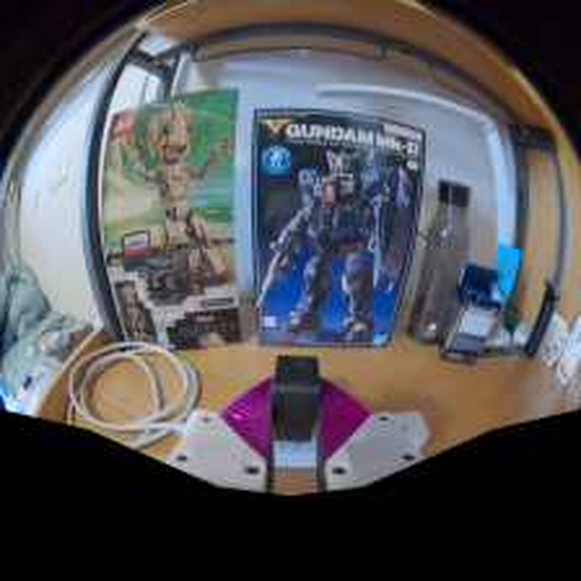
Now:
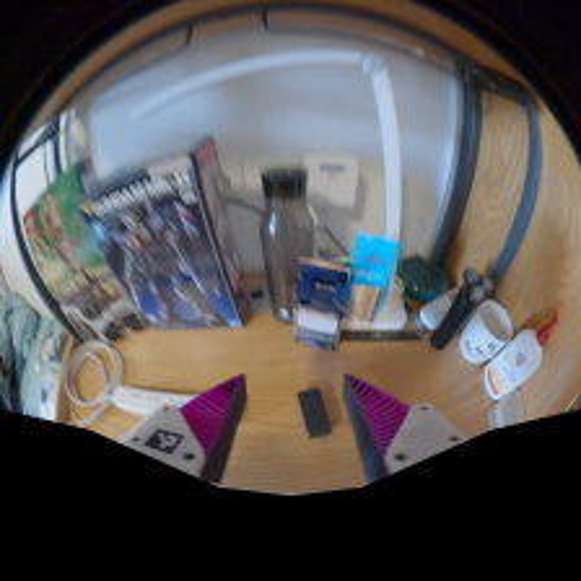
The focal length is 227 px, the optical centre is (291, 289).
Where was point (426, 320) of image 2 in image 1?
[520, 337]
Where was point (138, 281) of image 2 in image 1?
[294, 252]
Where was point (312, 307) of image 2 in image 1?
[479, 304]
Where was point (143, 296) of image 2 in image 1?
[286, 280]
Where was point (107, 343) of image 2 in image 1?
[169, 349]
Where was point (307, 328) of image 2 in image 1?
[466, 332]
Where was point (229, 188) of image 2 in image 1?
hidden
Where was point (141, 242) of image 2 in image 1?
[337, 193]
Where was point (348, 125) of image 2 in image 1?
[458, 174]
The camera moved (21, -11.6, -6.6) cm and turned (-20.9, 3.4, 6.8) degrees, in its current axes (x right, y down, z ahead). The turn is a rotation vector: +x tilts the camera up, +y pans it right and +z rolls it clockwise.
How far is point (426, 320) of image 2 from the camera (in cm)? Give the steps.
Match in image 1: (520, 337)
Lens distortion: too large to triangulate
Depth ~ 35.9 cm
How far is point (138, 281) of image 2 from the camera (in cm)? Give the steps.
Match in image 1: (294, 252)
Lens distortion: too large to triangulate
Depth ~ 28.7 cm
